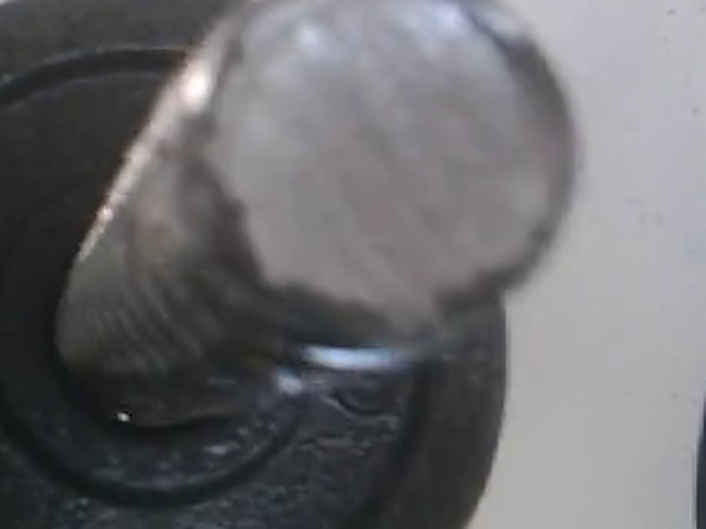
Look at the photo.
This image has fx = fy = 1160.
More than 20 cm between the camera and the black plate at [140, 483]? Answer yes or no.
no
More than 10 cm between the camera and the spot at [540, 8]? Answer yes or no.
yes
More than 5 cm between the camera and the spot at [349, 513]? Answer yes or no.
yes
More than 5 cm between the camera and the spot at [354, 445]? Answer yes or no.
yes
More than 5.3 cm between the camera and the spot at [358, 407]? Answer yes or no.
yes
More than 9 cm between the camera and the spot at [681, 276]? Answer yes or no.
yes
